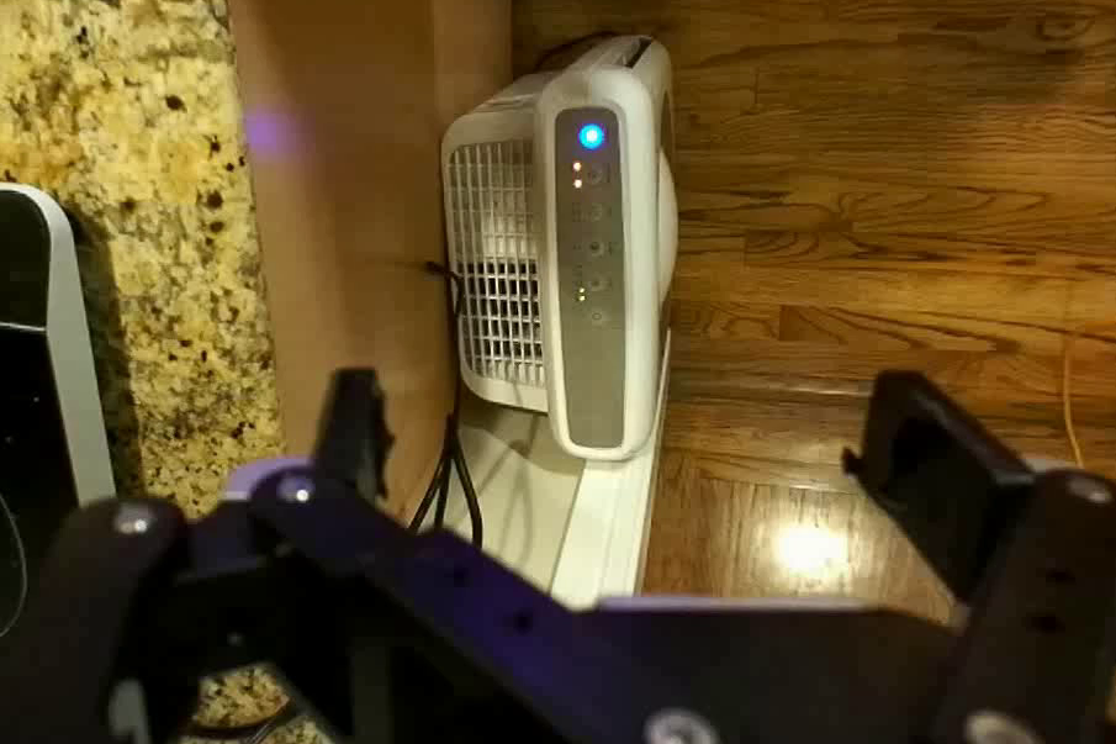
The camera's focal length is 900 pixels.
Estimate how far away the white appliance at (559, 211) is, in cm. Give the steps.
True span ≈ 40.8 cm
Endpoints: (554, 72), (570, 453)
Span in pixels = √((570 - 554)² + (453 - 72)²) = 381 px
Distance = focal length · true span / span in pixels = 900 · 40.8 / 381 = 96.4 cm
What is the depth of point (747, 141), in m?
1.307
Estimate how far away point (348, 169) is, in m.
0.657
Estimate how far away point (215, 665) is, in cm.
11.6
